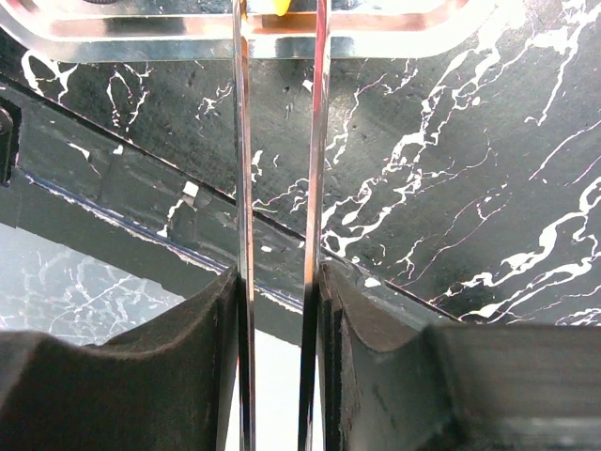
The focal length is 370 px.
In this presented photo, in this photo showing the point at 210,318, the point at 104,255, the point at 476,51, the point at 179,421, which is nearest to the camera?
the point at 179,421

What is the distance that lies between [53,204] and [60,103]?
8.7 centimetres

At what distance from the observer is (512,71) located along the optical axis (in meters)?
0.203

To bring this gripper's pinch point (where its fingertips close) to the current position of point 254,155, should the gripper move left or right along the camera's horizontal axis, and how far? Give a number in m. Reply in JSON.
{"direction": "left", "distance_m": 0.023}

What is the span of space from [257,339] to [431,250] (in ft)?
0.635

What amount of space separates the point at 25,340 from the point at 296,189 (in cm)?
23.1

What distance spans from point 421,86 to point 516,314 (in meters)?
0.234

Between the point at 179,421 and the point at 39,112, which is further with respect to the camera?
the point at 39,112

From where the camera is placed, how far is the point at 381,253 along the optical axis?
0.292m

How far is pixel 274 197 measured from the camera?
0.265 metres

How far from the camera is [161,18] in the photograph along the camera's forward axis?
0.195 m

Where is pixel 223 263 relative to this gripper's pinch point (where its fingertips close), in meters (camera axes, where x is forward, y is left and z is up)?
(0.161, 0.057, -0.012)

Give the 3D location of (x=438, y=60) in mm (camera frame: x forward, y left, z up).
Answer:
(201, -75, 92)

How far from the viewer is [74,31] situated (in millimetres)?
196

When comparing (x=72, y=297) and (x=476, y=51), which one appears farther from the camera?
(x=72, y=297)

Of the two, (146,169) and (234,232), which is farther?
(234,232)

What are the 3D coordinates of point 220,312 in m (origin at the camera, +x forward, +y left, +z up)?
(0.100, 0.022, -0.023)

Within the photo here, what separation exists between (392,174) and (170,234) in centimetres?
17.7

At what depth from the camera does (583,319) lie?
0.329 meters

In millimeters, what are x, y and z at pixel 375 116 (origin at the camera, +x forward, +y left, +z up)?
(223, -45, 68)

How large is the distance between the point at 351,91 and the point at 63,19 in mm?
162

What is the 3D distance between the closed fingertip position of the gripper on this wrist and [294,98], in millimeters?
117

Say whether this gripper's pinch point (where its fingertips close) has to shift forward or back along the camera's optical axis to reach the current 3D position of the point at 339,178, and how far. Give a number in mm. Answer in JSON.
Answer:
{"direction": "forward", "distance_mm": 102}

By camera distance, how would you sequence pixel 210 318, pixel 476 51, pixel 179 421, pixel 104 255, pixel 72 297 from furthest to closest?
pixel 72 297 > pixel 104 255 > pixel 476 51 > pixel 210 318 > pixel 179 421

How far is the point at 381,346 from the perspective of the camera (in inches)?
2.59

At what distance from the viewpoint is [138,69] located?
0.701 ft

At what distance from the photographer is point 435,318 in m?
0.341
